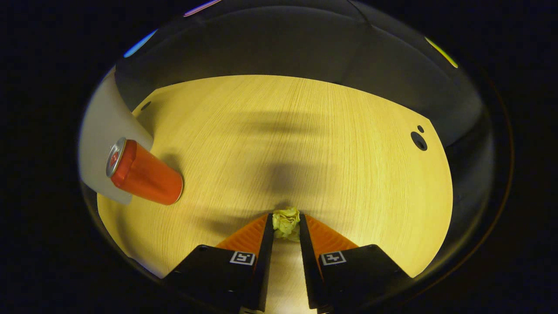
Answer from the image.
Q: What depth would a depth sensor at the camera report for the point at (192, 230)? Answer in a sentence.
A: Along the camera's viewing axis, the point at (192, 230) is 13.7 centimetres out.
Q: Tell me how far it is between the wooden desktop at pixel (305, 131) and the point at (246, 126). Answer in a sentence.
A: The distance of the wooden desktop at pixel (305, 131) from the point at (246, 126) is about 9.6 centimetres.
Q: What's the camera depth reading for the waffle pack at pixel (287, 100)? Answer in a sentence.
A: There isn't a waffle pack in this view.
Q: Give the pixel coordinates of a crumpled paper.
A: (287, 222)
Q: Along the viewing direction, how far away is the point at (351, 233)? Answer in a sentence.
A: The estimated depth of the point at (351, 233) from the camera is 13.9 centimetres.
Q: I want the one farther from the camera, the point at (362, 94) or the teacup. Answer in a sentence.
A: I can't spot any teacup.
